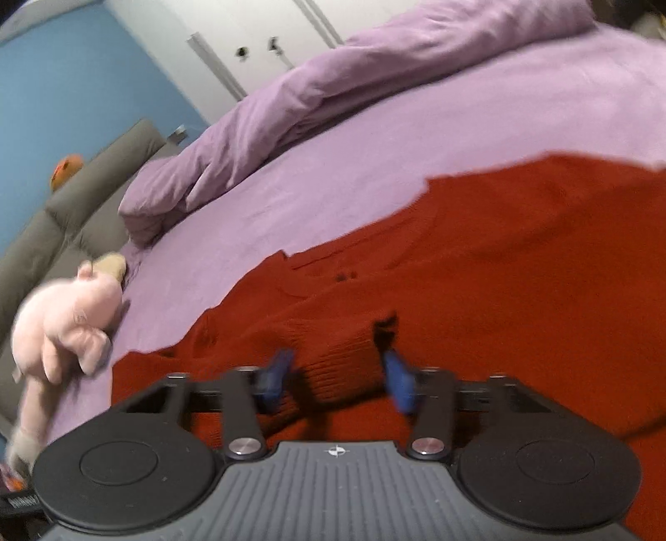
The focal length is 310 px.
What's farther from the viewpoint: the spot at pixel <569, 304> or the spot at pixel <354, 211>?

spot at pixel <354, 211>

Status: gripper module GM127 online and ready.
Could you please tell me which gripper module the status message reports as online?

The status message reports gripper module GM127 as online.

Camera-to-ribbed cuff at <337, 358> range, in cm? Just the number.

13.4

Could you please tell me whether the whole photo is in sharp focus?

No, much of the photo looks soft and slightly blurry.

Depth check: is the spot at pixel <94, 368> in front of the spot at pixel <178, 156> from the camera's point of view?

Yes.

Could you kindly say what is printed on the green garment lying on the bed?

The garment is red, not green.

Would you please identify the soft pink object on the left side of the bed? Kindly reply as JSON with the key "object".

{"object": "plush toy"}

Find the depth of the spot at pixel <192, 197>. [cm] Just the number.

85.3

